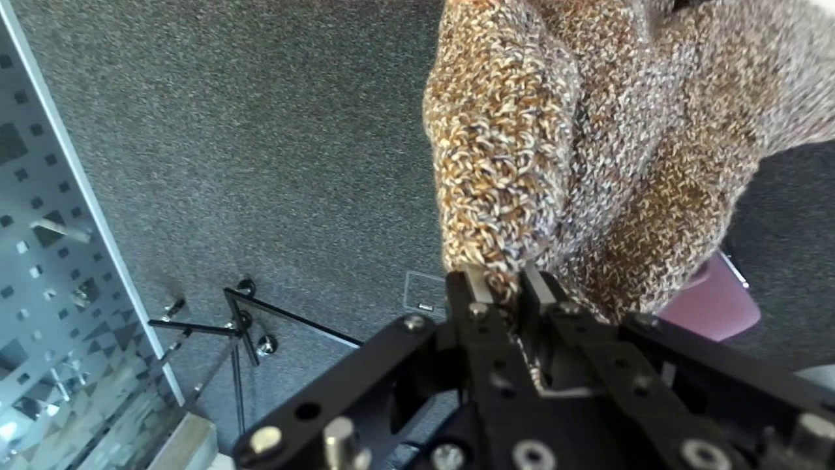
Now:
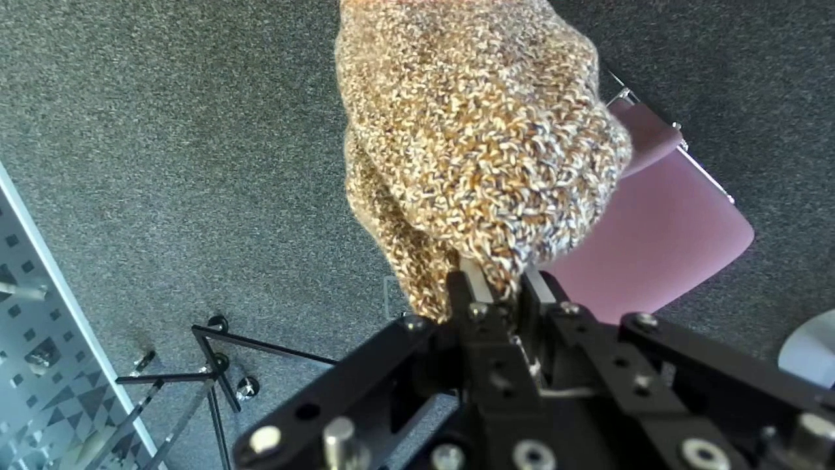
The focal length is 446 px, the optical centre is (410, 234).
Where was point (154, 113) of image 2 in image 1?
[209, 92]
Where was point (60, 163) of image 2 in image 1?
[114, 122]
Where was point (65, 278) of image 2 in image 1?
[108, 224]
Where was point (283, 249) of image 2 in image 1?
[316, 232]
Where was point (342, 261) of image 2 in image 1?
[369, 251]
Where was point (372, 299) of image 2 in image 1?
[392, 287]
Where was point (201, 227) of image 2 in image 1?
[242, 200]
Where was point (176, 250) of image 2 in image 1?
[215, 217]
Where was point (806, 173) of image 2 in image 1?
[824, 245]
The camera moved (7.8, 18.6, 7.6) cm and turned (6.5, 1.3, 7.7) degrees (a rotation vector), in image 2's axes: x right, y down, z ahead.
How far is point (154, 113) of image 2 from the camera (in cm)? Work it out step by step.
In image 1: (209, 92)
Lens distortion: small
Corrected for the turn = (209, 92) rotated by (-6.5, -1.3, -7.7) degrees = (188, 173)
Disparity in y = 173 − 113 = 60 px
Pixels from centre = 173 − 234 = -61 px
Depth = (focal length × move down − pixels from centre × move ahead) / disparity = (446 × 18.6 − (-61) × 7.6) / 60 = (8295.6 − (-463.6)) / 60 = 8759.2 / 60 = 146.0 cm
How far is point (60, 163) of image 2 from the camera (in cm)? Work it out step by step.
In image 1: (114, 122)
Lens distortion: small
Corrected for the turn = (114, 122) rotated by (-6.5, -1.3, -7.7) degrees = (95, 214)
Disparity in y = 214 − 163 = 51 px
Pixels from centre = 214 − 234 = -20 px
Depth = (focal length × move down − pixels from centre × move ahead) / disparity = (446 × 18.6 − (-20) × 7.6) / 51 = (8295.6 − (-152)) / 51 = 8447.6 / 51 = 165.6 cm
